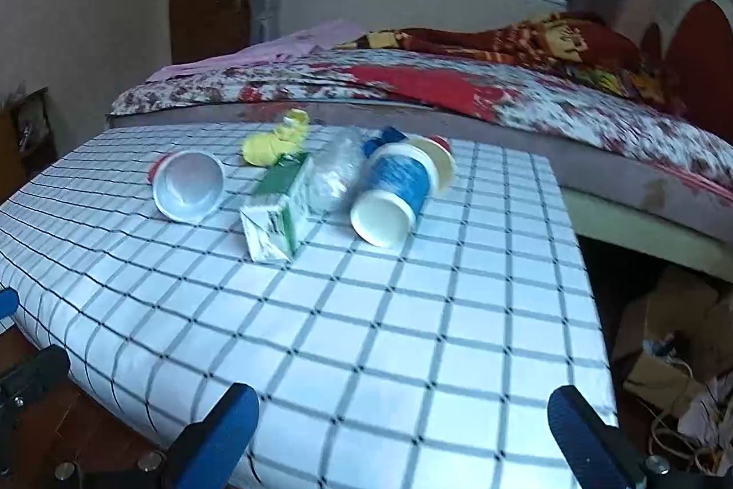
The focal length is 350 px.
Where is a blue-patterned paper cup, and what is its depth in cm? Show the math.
Position in the image: (403, 176)
Edges: (366, 179), (420, 210)
Size in the image = sqrt((420 - 366)^2 + (210 - 179)^2) = 62 px
Real size ≈ 5.3 cm
Distance = focal length * real size / size in the image = 350 * 5.3 / 62 = 29.9 cm
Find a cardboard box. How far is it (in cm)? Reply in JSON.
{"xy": [682, 306], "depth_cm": 72.7}
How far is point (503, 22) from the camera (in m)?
1.469
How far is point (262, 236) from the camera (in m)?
0.270
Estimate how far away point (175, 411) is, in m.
0.183
